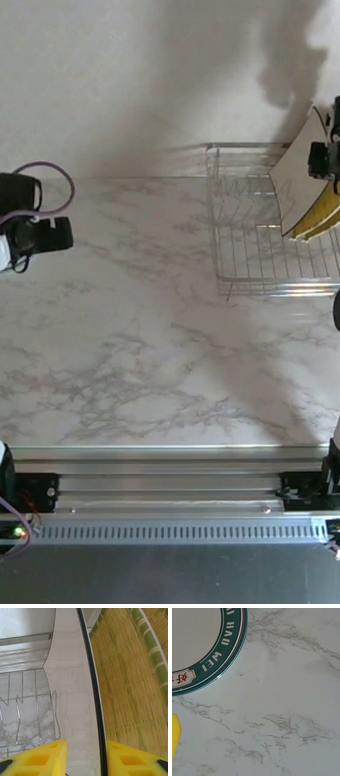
In the pointing direction, the distance still to close between the jaws and the round white plate at (173, 625) is 14.8 cm.
The lateral offset of the round white plate at (173, 625) from the gripper fingertips is 12.0 cm to the left.
